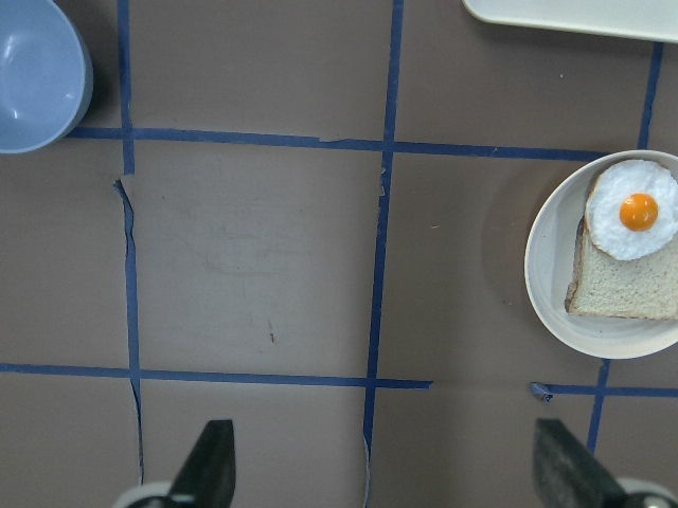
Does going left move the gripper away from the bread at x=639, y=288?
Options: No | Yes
Yes
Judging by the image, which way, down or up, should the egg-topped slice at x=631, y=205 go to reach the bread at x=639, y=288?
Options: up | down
down
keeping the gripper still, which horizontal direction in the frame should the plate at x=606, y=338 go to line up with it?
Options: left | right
left
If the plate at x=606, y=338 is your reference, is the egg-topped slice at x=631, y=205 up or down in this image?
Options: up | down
up
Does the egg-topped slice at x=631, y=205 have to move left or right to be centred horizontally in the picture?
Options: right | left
left
